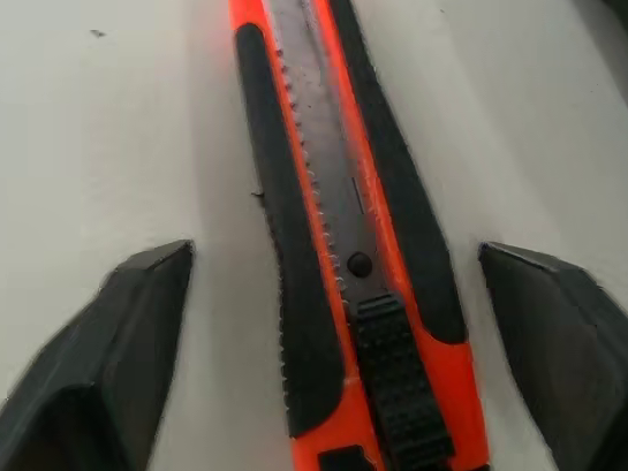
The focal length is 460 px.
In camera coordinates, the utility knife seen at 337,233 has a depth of 0.093 metres.
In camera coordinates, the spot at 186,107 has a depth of 0.106 metres.
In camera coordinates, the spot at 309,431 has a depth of 0.080 metres.
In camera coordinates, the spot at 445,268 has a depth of 0.090 metres.
